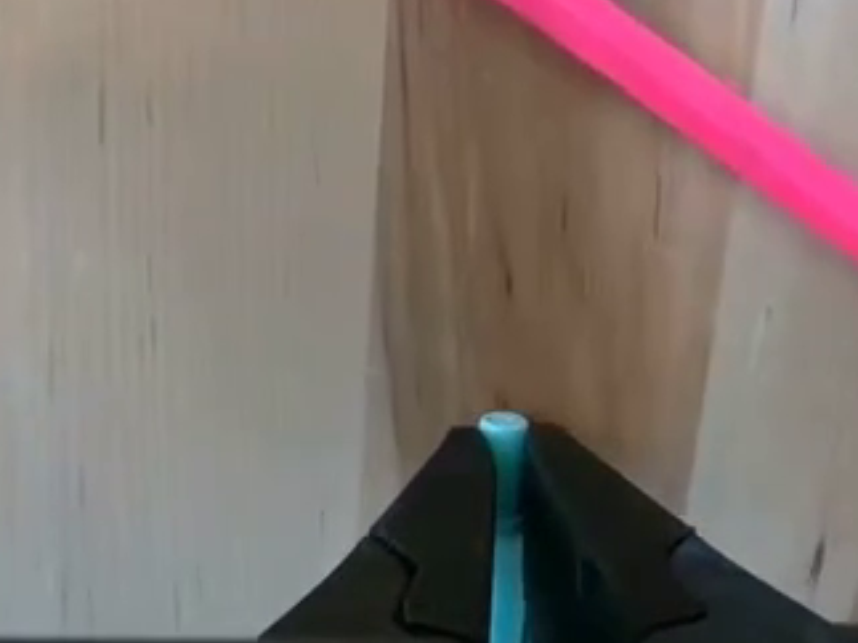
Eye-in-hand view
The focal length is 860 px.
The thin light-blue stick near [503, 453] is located 10 mm from the end effector's fingertips.
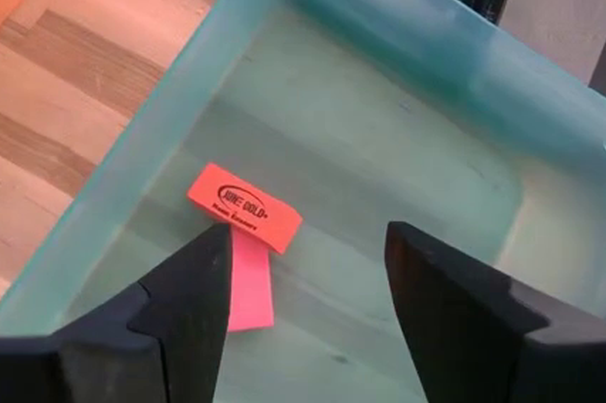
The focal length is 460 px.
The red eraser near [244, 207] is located 99 mm from the end effector's fingertips.
